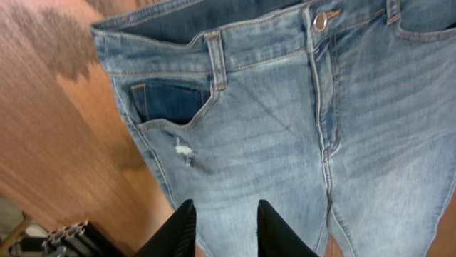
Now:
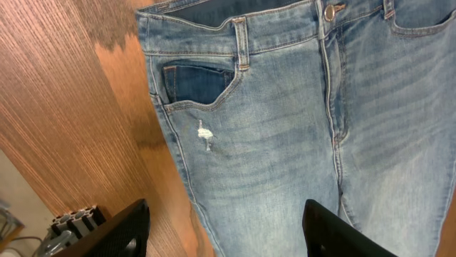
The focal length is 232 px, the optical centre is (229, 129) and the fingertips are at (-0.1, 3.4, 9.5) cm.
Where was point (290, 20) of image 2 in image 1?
[273, 32]
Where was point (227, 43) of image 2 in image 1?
[200, 60]
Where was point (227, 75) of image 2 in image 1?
[204, 92]
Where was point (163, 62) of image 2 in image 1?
[128, 83]
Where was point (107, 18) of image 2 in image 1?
[63, 48]
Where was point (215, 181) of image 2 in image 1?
[198, 194]
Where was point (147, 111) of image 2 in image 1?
[124, 137]
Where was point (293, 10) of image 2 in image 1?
[277, 20]
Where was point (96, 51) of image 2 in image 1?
[59, 82]
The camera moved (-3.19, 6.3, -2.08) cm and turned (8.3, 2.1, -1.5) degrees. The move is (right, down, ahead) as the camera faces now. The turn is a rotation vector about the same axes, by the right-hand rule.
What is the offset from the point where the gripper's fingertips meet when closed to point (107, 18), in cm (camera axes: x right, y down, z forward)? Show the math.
Match in image 1: (63, 48)
Lens distortion: small
Without the rotation = (63, 48) rotated by (-8.3, -2.1, 1.5) degrees = (59, 78)
Disparity in y = 78 − 18 = 60 px
Pixels from centre = 78 − 129 = -51 px
Depth = (focal length × move down − pixels from centre × move ahead) / disparity = (232 × 6.3 − (-51) × (-2.08)) / 60 = (1461.6 − 106.08) / 60 = 1355.52 / 60 = 22.6 cm
Right of the camera ≈ -12.1 cm
Down from the camera ≈ -10.8 cm
From the fingertips = (right, down, depth) − fingertips = (-12.1, -10.8, 22.6) − (-0.1, 3.4, 9.5) = (-12.0, -14.2, 13.1) cm
Is that point where the fingertips would close? no
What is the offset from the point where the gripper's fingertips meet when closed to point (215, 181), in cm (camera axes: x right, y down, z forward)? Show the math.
Match in image 1: (198, 194)
Lens distortion: small
Without the rotation = (198, 194) rotated by (-8.3, -2.1, 1.5) degrees = (185, 232)
Disparity in y = 232 − 181 = 51 px
Pixels from centre = 232 − 129 = 103 px
Depth = (focal length × move down − pixels from centre × move ahead) / disparity = (232 × 6.3 − 103 × (-2.08)) / 51 = (1461.6 − (-214.24)) / 51 = 1675.84 / 51 = 32.9 cm
Right of the camera = (x − centre x) × depth / focal length = (215 − 229) × 32.9 / 232 = -2.0 cm
Down from the camera = (y − centre y) × depth / focal length = (181 − 129) × 32.9 / 232 = 7.4 cm
From the fingertips = (right, down, depth) − fingertips = (-2.0, 7.4, 32.9) − (-0.1, 3.4, 9.5) = (-1.9, 4.0, 23.4) cm
Is that point where the fingertips would close? no
